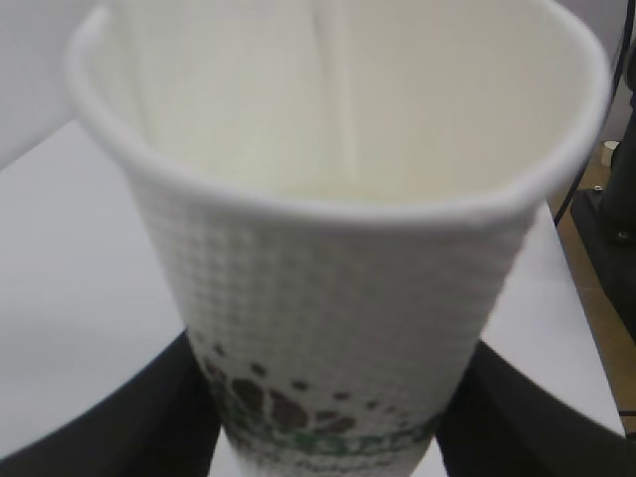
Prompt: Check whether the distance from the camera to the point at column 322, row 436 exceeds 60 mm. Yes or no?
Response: Yes.

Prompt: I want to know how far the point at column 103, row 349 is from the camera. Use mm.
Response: Roughly 342 mm.

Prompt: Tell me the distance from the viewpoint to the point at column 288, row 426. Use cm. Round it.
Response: Roughly 8 cm.

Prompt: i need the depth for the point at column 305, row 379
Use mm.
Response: Roughly 71 mm.

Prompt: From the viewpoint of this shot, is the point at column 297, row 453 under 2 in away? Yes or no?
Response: No.

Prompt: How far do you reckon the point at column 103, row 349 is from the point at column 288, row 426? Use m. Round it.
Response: Roughly 0.30 m.

